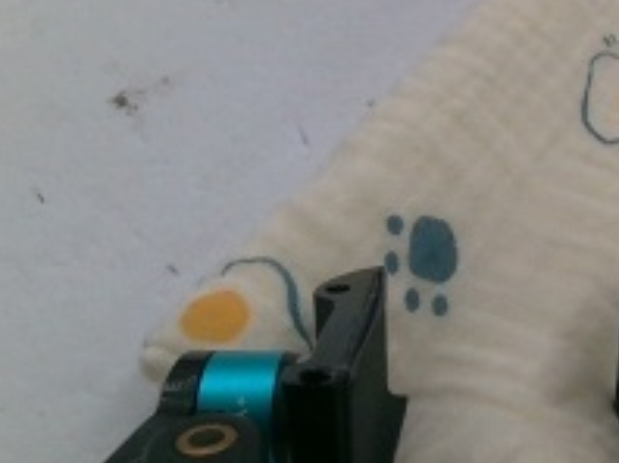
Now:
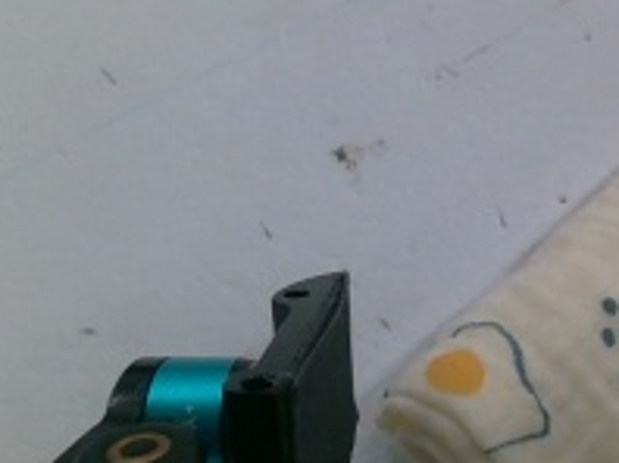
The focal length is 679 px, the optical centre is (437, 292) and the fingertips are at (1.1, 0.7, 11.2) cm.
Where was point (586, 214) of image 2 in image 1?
[374, 114]
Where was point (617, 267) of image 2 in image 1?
[406, 175]
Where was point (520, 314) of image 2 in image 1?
[295, 243]
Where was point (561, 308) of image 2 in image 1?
[340, 231]
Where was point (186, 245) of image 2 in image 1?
out of view
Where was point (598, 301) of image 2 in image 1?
[382, 220]
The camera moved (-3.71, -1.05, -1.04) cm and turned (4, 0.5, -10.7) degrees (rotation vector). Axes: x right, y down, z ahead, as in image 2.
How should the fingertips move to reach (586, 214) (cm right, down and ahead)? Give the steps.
In image 1: (374, 114)
Lens distortion: small
Without the rotation = (374, 114) rotated by (-4, -0.5, 10.7) degrees = (398, 155)
Parallax in x = 398 - 586 = -188 px
Pixels from centre = 398 - 437 = -39 px
Depth = (focal length · move right - pixels from centre · move ahead) / parallax = (679 · (-3.71) - (-39) · (-1.04)) / (-188) = (-2519.09 - 40.56) / (-188) = -2559.65 / (-188) = 13.6 cm
Right of the camera = (x - centre x) · depth / focal length = (586 - 437) · 13.6 / 679 = 3.0 cm
Down from the camera = (y - centre y) · depth / focal length = (214 - 292) · 13.6 / 679 = -1.6 cm
From the fingertips = (right, down, depth) - fingertips = (3.0, -1.6, 13.6) - (1.1, 0.7, 11.2) = (1.9, -2.3, 2.4) cm
Between the fingers? no
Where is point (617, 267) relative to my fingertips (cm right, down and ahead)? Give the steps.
In image 1: (406, 175)
Lens distortion: small
Without the rotation = (406, 175) rotated by (-4, -0.5, 10.7) degrees = (418, 219)
Parallax in x = 418 - 617 = -199 px
Pixels from centre = 418 - 437 = -19 px
Depth = (focal length · move right - pixels from centre · move ahead) / parallax = (679 · (-3.71) - (-19) · (-1.04)) / (-199) = (-2519.09 - 19.76) / (-199) = -2538.85 / (-199) = 12.8 cm
Right of the camera = (x - centre x) · depth / focal length = (617 - 437) · 12.8 / 679 = 3.4 cm
Down from the camera = (y - centre y) · depth / focal length = (267 - 292) · 12.8 / 679 = -0.5 cm
From the fingertips = (right, down, depth) - fingertips = (3.4, -0.5, 12.8) - (1.1, 0.7, 11.2) = (2.3, -1.2, 1.6) cm
Between the fingers? no
